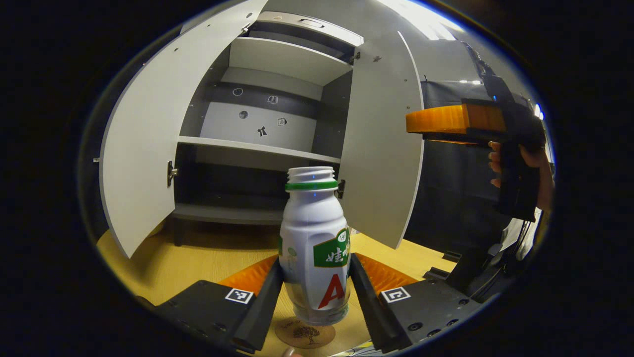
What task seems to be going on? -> A gripper is holding a white bottle in front of an open cabinet, perhaps to put it inside.
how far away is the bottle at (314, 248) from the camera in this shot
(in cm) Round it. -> 9 centimetres
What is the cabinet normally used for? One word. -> Storage
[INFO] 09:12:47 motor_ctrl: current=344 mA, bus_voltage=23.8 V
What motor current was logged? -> The logged motor current was 344 mA.
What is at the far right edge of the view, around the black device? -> A person's hand
